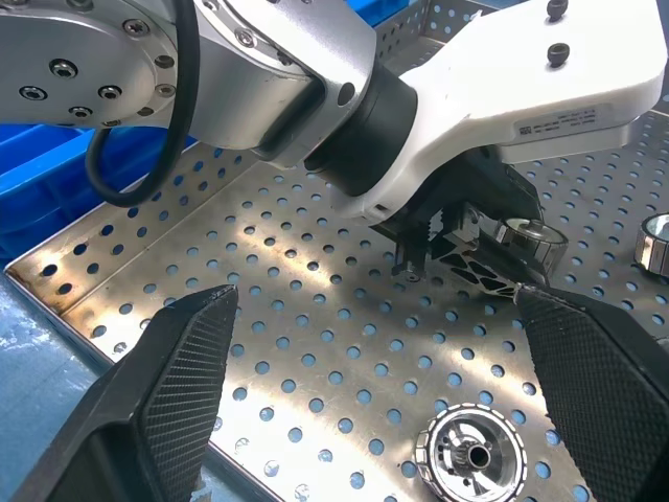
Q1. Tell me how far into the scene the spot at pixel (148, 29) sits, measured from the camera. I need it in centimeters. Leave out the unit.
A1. 10.4

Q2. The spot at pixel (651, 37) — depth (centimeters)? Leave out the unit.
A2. 10.9

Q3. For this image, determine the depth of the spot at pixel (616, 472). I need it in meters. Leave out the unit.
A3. 0.066

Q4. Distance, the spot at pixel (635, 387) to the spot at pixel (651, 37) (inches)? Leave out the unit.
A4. 3.9

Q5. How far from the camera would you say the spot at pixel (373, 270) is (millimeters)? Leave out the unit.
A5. 229

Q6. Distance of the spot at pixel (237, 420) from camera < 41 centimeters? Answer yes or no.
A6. yes

